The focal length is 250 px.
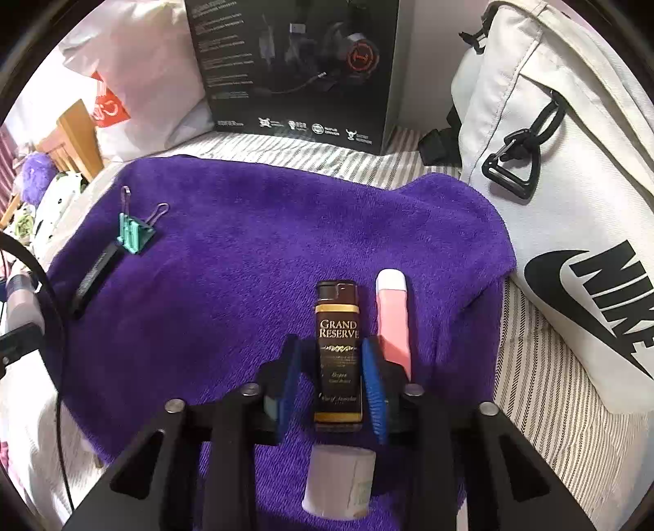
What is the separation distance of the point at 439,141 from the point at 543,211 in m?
0.150

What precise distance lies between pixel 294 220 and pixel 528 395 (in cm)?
19.9

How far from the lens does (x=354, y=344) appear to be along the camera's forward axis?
4.80 inches

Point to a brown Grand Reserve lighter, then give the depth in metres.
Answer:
(338, 355), 0.119 metres

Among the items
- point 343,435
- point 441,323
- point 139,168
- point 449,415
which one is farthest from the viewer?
point 139,168

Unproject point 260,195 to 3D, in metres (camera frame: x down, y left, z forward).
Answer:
(-0.058, 0.050, 0.165)

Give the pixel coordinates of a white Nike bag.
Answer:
(572, 204)

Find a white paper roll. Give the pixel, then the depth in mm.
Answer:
(339, 482), 76 mm

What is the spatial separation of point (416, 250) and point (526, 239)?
7.1 centimetres

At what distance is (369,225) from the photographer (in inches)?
5.91

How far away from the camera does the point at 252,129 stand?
0.795 feet

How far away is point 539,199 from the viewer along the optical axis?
97 millimetres

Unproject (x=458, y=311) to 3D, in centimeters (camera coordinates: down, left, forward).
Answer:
(1.8, -6.9, 12.5)

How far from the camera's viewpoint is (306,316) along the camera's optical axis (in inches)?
5.47

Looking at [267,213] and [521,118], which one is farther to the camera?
[267,213]

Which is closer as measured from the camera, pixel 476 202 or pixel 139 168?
pixel 476 202

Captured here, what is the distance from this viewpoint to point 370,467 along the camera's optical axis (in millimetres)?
81

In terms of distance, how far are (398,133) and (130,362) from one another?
0.334 m

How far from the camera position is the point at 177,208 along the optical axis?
183 mm

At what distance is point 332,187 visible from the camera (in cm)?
14.8
